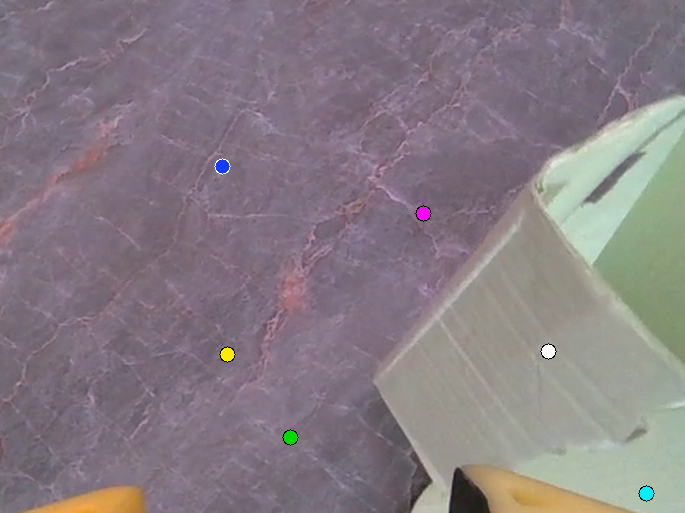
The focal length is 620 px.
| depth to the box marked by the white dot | 12.1 cm |
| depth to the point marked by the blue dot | 25.2 cm |
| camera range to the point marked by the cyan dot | 21.8 cm |
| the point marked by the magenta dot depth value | 25.9 cm |
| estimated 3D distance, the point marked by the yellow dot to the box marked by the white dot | 12.6 cm |
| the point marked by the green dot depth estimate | 20.8 cm |
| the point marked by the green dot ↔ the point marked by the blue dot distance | 11.3 cm |
